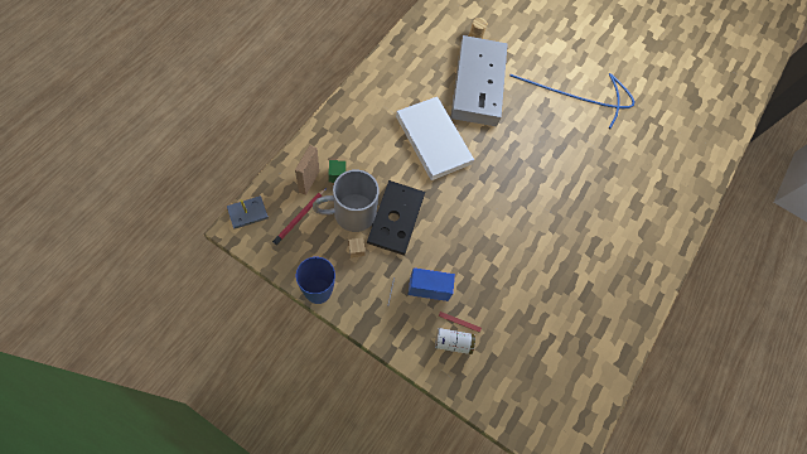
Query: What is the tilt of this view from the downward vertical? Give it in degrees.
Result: about 23 deg
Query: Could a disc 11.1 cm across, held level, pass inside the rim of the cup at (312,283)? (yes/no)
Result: no
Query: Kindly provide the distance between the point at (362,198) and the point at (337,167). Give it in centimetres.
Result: about 7.2 cm
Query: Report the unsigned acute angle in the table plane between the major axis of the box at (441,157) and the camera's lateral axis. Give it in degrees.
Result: about 64 deg
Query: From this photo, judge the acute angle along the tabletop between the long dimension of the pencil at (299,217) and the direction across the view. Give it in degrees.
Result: about 53 deg
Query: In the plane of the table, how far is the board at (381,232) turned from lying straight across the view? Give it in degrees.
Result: about 73 deg
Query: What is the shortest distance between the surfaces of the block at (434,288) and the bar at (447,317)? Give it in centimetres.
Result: about 2.0 cm
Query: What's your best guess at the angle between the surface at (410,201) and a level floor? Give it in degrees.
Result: about 0 deg
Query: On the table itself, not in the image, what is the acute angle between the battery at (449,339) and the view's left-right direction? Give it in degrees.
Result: about 9 deg
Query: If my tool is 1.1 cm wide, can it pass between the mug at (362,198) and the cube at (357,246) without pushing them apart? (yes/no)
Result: yes
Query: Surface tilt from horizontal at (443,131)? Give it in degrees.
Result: about 0 deg
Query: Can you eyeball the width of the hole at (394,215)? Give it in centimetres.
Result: about 2.1 cm
